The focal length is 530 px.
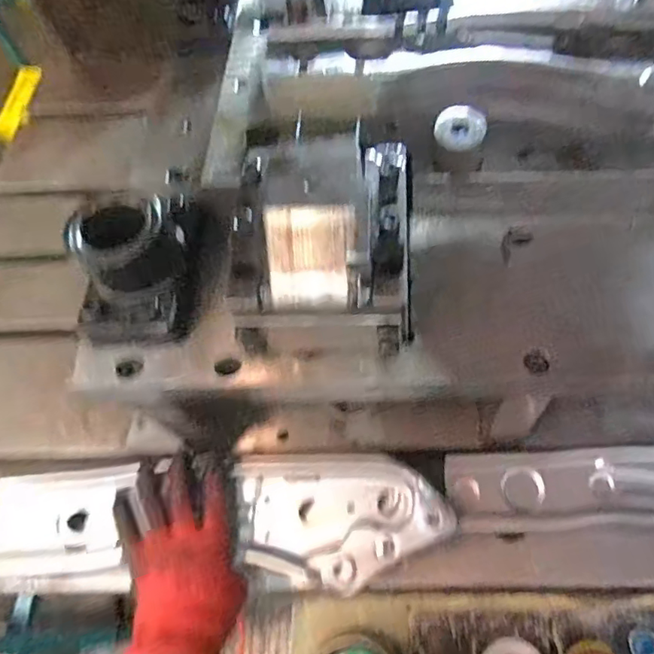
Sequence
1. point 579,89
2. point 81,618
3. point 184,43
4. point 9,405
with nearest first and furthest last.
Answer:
point 579,89 → point 184,43 → point 9,405 → point 81,618

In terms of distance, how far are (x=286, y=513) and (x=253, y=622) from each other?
882mm

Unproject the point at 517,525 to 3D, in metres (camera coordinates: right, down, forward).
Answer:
(0.204, 0.210, 0.532)

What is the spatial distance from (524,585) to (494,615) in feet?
0.141

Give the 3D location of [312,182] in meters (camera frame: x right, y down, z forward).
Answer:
(-0.007, -0.100, 0.368)

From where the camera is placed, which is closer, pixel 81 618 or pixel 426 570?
pixel 426 570

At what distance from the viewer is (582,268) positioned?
0.423 meters

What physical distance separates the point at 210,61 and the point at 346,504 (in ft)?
1.640

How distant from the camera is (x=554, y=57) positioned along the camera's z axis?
43.8 cm

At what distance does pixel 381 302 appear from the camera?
0.366 m

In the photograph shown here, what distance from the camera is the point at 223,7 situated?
1.897 feet

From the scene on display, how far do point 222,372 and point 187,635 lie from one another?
20.5 cm

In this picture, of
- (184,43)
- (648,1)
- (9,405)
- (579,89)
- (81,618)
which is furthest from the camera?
(81,618)

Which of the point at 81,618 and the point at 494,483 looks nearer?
the point at 494,483

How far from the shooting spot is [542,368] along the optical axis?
385 millimetres

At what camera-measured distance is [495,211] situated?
43.3cm

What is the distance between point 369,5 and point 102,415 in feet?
1.817

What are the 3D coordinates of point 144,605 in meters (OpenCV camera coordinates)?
(-0.143, 0.227, 0.455)

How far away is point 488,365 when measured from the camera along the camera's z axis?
17.09 inches

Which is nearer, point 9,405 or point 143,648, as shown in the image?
point 143,648

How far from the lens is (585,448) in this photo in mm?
531

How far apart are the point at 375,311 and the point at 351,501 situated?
23.9cm

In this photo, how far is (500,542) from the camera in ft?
1.748
